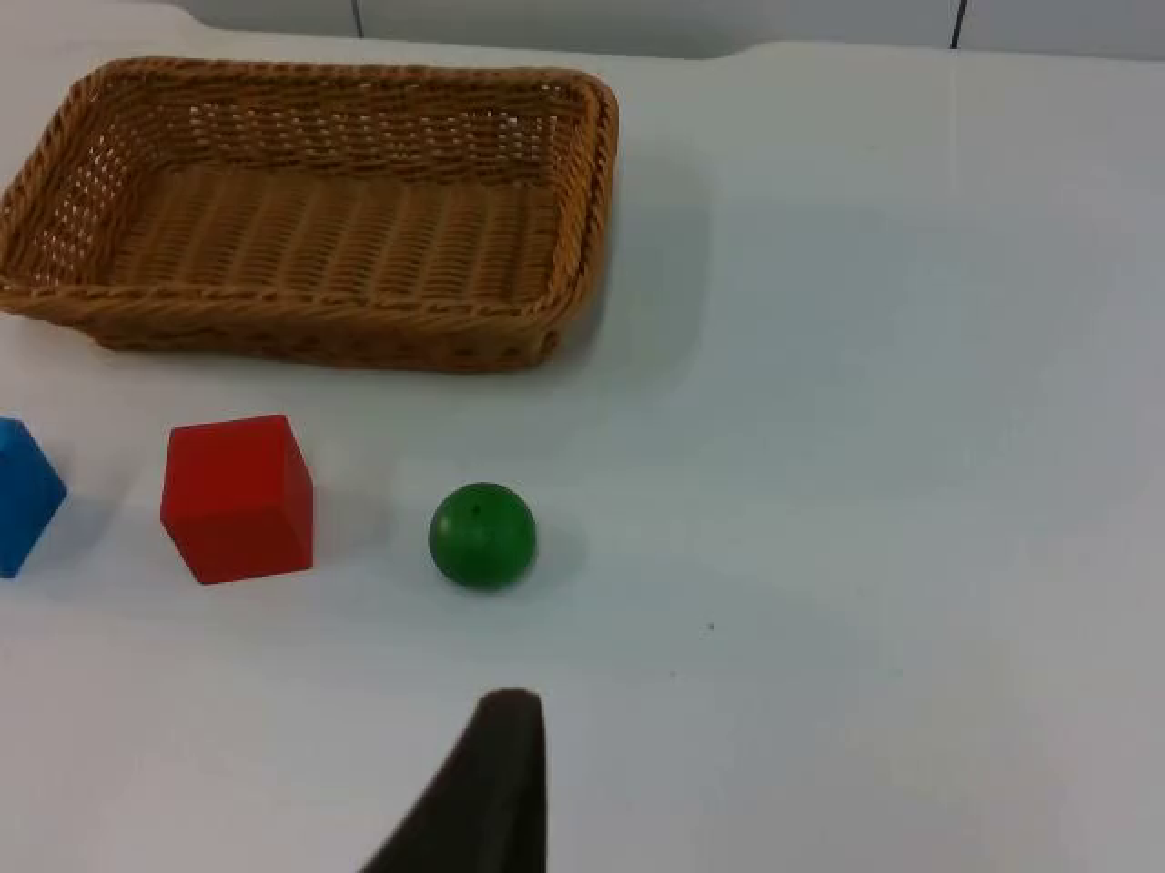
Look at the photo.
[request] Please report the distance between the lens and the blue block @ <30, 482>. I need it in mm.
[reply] 484 mm
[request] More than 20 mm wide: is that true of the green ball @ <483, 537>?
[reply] Yes
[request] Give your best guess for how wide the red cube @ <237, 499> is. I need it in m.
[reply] 0.064 m
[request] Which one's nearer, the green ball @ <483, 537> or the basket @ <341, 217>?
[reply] The green ball
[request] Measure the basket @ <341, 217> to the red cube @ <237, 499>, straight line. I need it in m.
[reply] 0.226 m
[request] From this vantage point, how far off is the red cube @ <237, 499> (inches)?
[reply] 17.1 in
